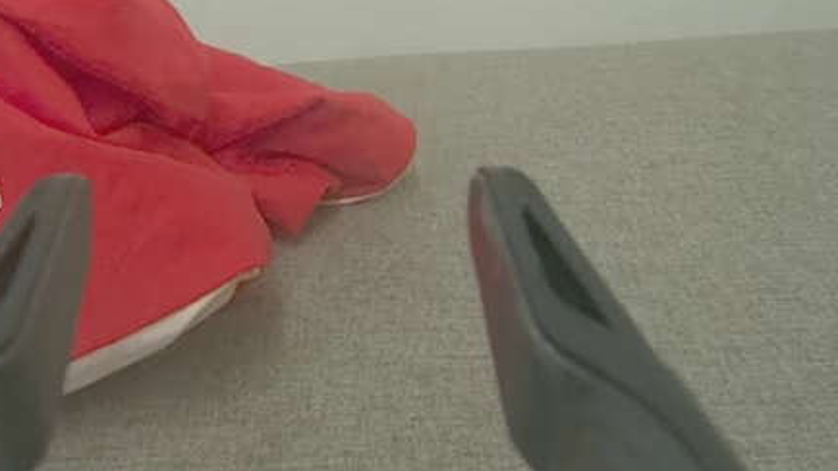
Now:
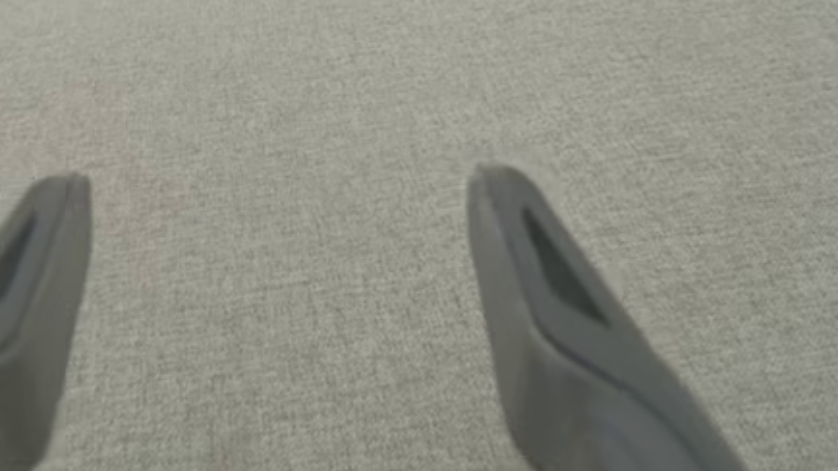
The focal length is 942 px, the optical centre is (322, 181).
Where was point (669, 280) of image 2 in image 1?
[779, 393]
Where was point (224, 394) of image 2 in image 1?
[420, 431]
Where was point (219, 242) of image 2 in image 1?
[412, 315]
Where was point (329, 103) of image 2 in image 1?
hidden
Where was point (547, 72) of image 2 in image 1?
[684, 214]
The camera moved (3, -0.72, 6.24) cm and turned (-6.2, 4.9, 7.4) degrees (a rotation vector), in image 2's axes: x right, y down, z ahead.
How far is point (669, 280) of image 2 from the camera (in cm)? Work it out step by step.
Same point in image 1: (779, 393)
Lens distortion: small
Without the rotation = (779, 393) rotated by (6.2, -4.9, -7.4) degrees = (693, 230)
Parallax in y = 230 - 280 = -50 px
Pixels from centre = 230 - 181 = 49 px
Depth = (focal length * move down - pixels from centre * move ahead) / parallax = (942 * (-0.72) - 49 * 6.24) / (-50) = (-678.24 - 305.76) / (-50) = -984 / (-50) = 19.7 cm
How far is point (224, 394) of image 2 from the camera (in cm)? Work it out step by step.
Same point in image 1: (420, 431)
Lens distortion: small
Without the rotation = (420, 431) rotated by (6.2, -4.9, -7.4) degrees = (362, 314)
Parallax in x = 362 - 224 = 138 px
Pixels from centre = 362 - 322 = 40 px
Depth = (focal length * move right - pixels from centre * move ahead) / parallax = (942 * 3 - 40 * 6.24) / 138 = (2826 - 249.6) / 138 = 2576.4 / 138 = 18.7 cm
